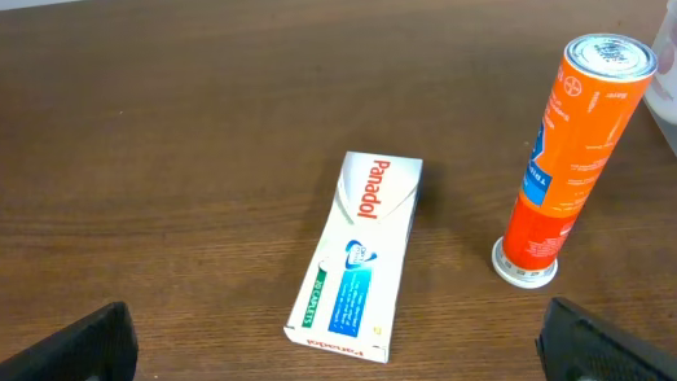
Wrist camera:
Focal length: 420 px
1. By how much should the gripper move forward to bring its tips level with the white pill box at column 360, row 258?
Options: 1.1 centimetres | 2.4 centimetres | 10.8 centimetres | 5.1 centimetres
10.8 centimetres
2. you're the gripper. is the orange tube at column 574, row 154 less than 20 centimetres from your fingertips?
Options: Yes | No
Yes
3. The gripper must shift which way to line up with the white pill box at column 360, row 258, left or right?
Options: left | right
right
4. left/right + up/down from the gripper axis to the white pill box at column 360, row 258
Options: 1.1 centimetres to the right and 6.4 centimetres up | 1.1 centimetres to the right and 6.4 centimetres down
1.1 centimetres to the right and 6.4 centimetres down
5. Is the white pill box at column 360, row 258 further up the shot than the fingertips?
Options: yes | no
yes
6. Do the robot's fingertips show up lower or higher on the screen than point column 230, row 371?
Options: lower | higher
higher
